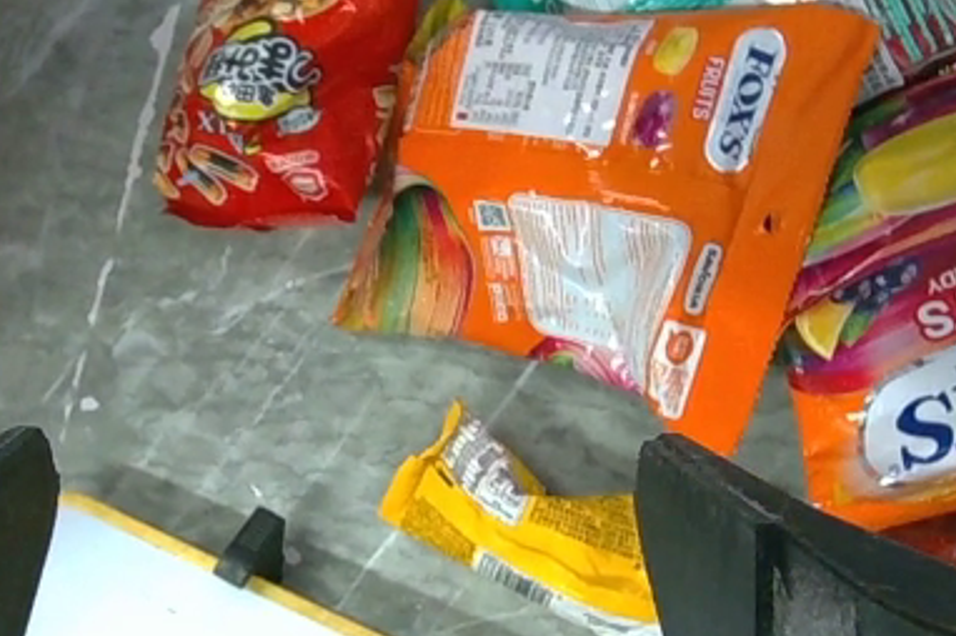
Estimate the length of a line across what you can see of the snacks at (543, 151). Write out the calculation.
Real size: about 14.9 cm
Endpoints: (399, 104), (808, 239)
Apparent size = sqrt((808 - 399)^2 + (239 - 104)^2) = 431 px
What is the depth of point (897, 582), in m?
0.085
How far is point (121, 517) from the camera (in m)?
0.391
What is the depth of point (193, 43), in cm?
38.4
